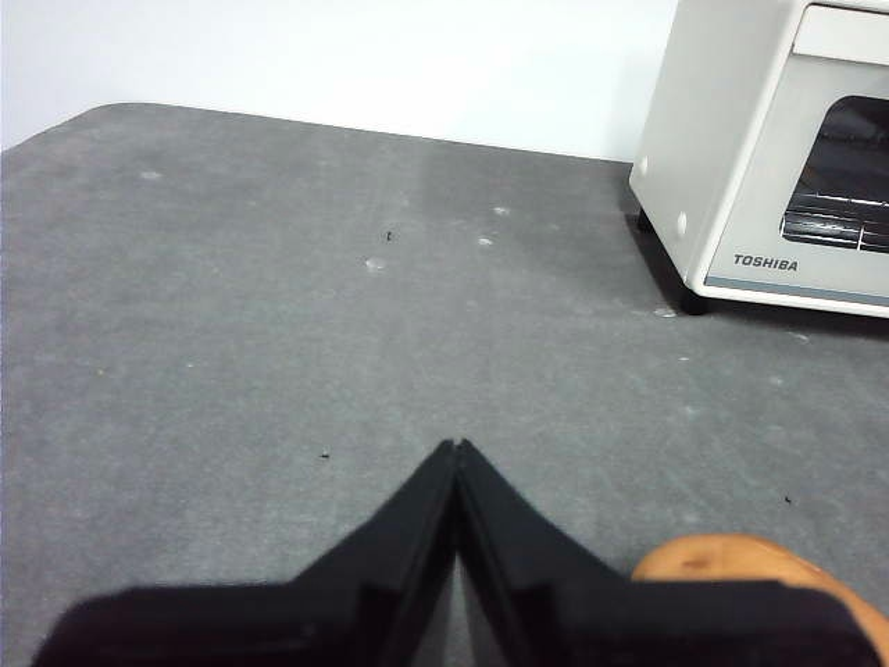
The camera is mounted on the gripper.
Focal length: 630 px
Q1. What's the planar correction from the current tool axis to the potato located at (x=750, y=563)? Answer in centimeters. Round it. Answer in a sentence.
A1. The gripper should go 9 centimeters to the right and 7 centimeters down.

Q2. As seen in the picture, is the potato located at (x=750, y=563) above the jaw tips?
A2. No.

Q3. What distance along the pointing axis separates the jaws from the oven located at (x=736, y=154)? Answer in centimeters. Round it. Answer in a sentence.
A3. Moving straight along its axis, the tool tip reaches the level of the oven located at (x=736, y=154) after 28 centimeters.

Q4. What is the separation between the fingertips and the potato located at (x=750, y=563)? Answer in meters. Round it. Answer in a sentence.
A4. The straight-line distance between the gripper tips and the potato located at (x=750, y=563) is 0.13 meters.

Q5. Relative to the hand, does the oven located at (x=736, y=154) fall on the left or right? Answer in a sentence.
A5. The oven located at (x=736, y=154) is positioned to the gripper's right.

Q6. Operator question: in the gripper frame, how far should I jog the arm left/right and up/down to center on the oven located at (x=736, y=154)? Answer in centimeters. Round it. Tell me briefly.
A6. It's 16 centimeters to the right and 4 centimeters up.

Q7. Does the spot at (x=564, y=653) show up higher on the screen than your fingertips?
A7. No.

